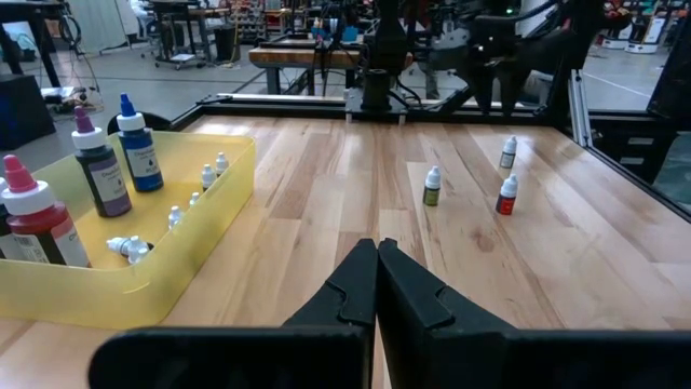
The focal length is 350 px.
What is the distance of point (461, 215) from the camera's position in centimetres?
41.3

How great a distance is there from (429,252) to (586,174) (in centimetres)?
34.7

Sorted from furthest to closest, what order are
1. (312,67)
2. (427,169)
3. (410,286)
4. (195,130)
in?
(312,67)
(195,130)
(427,169)
(410,286)

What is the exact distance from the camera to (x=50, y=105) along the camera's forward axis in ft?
10.415

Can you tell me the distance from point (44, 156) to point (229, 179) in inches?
114.13

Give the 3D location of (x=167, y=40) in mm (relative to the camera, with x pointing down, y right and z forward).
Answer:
(-2025, -2318, 4446)

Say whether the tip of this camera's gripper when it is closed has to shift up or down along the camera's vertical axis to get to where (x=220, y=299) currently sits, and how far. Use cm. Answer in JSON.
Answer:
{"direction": "down", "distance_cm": 6.5}

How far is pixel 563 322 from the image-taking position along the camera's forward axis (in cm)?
27.3

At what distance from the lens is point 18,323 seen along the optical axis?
0.881 feet

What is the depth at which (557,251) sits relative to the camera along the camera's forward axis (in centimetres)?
35.6

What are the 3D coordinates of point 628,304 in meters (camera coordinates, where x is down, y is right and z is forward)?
(0.090, 0.238, 0.293)

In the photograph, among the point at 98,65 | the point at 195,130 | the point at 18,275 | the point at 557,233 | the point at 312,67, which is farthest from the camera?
the point at 98,65

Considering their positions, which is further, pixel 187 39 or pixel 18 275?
pixel 187 39

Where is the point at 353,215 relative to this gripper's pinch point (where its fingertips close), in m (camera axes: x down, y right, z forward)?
(0.001, -0.004, 0.300)

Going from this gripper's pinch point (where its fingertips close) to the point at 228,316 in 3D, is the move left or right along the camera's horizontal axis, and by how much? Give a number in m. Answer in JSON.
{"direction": "left", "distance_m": 0.105}

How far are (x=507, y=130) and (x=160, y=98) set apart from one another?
11.058ft

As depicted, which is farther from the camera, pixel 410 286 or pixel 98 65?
pixel 98 65

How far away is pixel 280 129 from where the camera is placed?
0.695 m

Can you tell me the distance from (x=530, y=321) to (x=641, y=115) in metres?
0.727

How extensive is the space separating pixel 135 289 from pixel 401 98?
64.4 centimetres

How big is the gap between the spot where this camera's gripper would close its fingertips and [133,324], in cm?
24.1

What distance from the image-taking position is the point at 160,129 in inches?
23.76

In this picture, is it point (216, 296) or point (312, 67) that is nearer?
point (216, 296)

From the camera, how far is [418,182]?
1.600 feet

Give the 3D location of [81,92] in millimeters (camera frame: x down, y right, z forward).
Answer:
(-1042, -2626, 3399)

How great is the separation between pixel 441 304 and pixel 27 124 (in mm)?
3585

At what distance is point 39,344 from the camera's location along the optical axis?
253 millimetres
